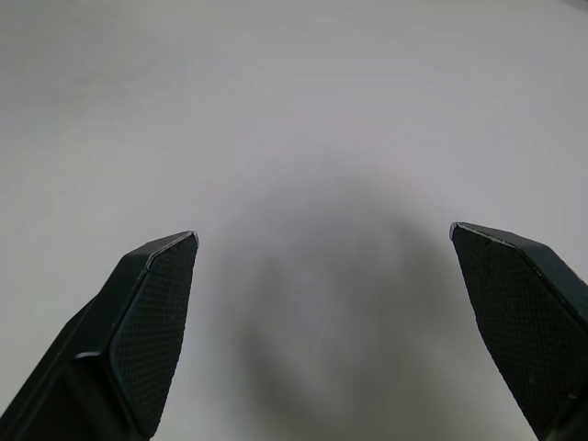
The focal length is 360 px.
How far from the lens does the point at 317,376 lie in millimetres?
123

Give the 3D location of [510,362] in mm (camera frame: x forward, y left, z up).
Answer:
(74, -45, -29)

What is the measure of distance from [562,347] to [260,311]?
9.3cm

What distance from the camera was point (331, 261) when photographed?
0.482 feet

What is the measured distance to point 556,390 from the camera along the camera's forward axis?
6.1cm

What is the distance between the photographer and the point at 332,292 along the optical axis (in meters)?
0.140

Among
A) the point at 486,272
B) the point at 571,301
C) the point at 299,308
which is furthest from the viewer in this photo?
the point at 299,308

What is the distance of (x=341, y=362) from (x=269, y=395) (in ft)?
0.088

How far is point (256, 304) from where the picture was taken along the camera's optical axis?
134mm

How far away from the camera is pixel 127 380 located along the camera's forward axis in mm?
60

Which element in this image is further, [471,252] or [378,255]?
[378,255]

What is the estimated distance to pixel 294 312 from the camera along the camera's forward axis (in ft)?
0.442

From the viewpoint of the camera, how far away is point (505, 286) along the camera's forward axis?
2.97 inches

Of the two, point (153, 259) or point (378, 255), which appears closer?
point (153, 259)

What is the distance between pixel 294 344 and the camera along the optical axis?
128 mm

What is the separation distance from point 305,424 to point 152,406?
0.061 m

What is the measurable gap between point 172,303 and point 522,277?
73 mm

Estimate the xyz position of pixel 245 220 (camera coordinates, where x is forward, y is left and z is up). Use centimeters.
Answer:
(15.4, 1.8, 0.0)

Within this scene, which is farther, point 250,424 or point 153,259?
point 250,424

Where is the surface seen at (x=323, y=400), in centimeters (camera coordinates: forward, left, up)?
(11.8, -1.1, -5.9)

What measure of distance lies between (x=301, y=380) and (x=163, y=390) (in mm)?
60

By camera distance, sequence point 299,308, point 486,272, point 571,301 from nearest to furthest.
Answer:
1. point 571,301
2. point 486,272
3. point 299,308
